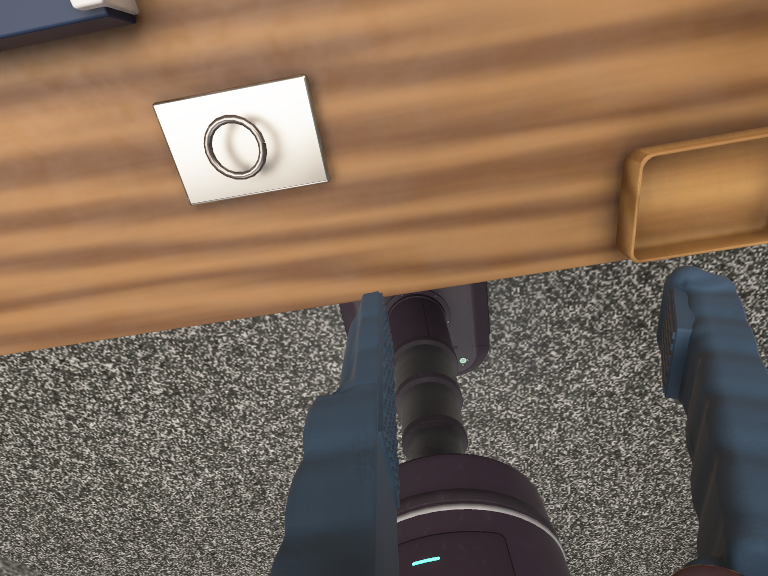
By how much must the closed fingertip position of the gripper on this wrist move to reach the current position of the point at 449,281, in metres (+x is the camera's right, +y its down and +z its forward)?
(0.058, -0.023, 0.174)

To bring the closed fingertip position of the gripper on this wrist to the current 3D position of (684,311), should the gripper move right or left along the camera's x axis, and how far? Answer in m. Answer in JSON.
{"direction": "right", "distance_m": 0.105}

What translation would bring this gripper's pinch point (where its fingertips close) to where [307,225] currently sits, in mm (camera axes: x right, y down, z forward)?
(-69, -71, 149)

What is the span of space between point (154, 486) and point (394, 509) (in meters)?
2.07

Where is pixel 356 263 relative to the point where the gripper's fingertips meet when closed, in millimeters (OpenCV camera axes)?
(-28, -39, 165)

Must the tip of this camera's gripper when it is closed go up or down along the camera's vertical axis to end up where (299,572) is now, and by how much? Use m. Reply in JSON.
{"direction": "down", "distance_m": 0.041}

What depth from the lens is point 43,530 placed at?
1.88 metres

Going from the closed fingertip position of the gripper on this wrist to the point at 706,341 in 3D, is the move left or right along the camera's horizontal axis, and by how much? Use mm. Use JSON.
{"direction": "right", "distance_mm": 99}

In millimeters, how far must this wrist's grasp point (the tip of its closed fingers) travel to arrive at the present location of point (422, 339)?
727

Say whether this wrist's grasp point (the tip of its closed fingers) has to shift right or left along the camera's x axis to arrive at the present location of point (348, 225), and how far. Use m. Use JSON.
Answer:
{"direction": "left", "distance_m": 0.033}

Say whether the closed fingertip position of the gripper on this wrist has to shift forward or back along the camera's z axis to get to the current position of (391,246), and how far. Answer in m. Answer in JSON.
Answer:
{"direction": "forward", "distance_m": 0.158}

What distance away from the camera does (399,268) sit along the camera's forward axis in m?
0.37

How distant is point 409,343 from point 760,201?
0.67 metres

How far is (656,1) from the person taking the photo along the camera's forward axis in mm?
282

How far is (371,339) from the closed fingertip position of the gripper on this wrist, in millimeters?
46

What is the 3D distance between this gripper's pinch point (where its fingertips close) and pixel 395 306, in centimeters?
91.6

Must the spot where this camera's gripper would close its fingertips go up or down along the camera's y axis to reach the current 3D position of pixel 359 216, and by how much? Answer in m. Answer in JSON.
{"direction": "up", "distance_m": 0.078}

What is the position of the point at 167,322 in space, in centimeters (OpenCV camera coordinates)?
(-21.1, 3.4, 39.5)

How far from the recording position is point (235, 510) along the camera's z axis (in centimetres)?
182.9

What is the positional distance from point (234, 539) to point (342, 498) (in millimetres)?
2266
